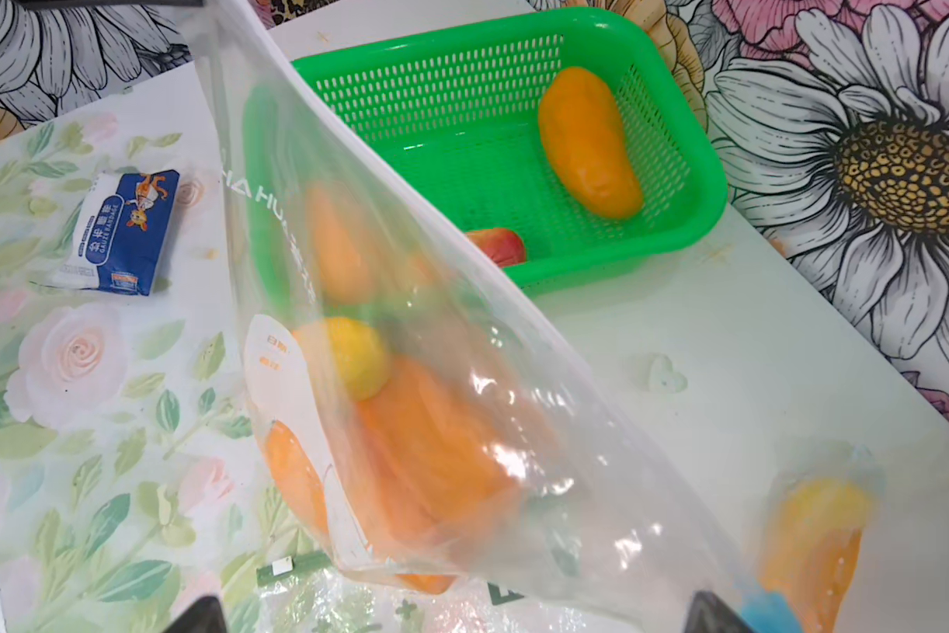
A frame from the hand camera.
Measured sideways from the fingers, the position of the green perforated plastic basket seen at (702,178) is 194 millimeters to the right.
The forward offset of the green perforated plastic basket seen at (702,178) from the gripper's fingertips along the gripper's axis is 356 millimeters.
